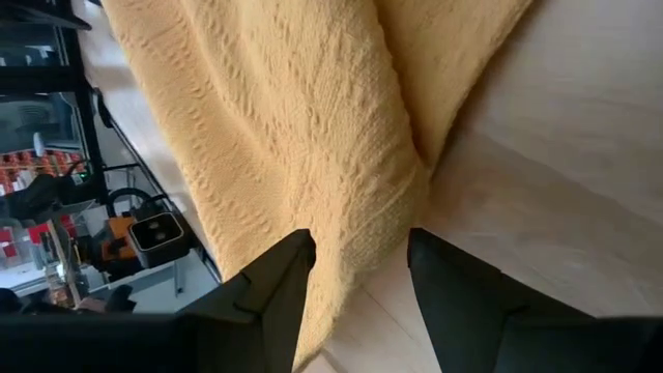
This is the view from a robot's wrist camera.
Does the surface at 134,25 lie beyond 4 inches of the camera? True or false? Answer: true
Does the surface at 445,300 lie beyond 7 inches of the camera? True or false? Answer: false
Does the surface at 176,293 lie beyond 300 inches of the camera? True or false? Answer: false
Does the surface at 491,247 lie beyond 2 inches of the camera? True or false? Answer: true
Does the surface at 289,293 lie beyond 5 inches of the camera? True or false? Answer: false
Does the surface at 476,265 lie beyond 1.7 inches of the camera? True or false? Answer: true
